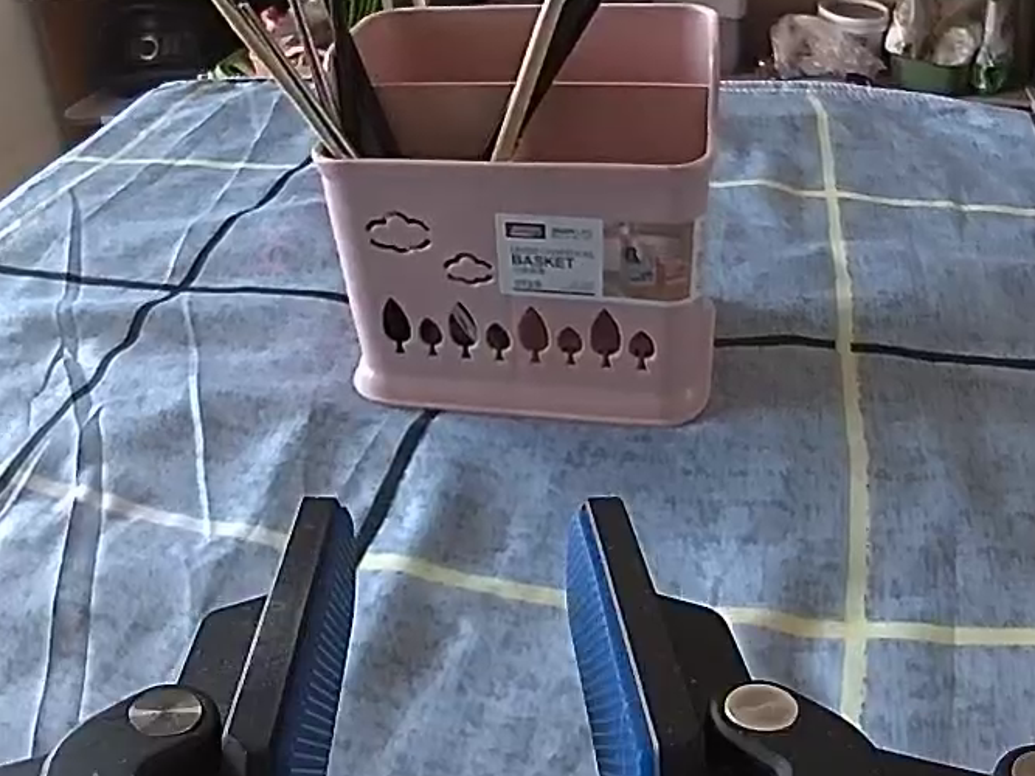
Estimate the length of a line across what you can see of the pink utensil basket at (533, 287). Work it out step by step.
Actual size ≈ 13.9 cm
Edge pixels: (329, 209), (704, 215)
Size in the image = √((704 − 329)² + (215 − 209)²) = 375 px
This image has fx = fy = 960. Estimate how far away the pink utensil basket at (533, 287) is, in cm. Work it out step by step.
Distance = focal length × actual size / size in the image = 960 × 13.9 / 375 = 35.6 cm
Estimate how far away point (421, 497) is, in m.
0.34
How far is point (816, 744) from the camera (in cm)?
7.3
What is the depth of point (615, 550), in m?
0.11
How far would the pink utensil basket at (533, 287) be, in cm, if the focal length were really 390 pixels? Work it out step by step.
Distance = focal length × actual size / size in the image = 390 × 13.9 / 375 = 14.5 cm
